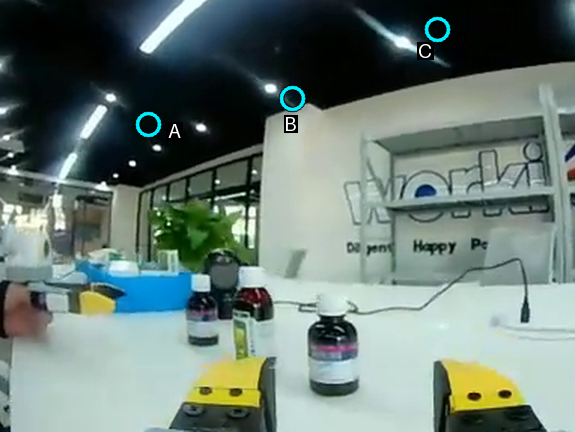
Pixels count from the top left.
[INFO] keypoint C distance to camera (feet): 7.3
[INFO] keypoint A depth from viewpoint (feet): 15.4
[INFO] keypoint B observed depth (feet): 12.2
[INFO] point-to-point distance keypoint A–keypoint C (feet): 14.2
